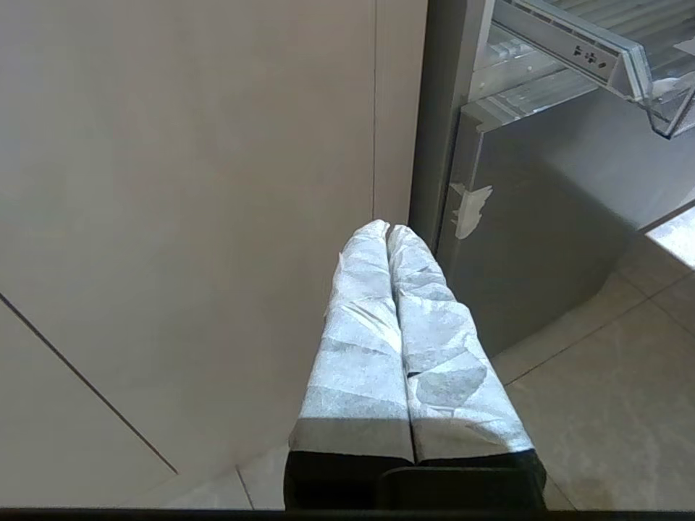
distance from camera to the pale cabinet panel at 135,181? ~487 mm
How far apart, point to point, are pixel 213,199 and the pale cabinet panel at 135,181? ~90 mm
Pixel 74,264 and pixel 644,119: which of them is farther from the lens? pixel 644,119
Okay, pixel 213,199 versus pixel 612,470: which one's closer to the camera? pixel 213,199
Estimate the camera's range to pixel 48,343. ~587 mm
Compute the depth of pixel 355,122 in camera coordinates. ~575 mm
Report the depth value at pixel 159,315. ~640 mm
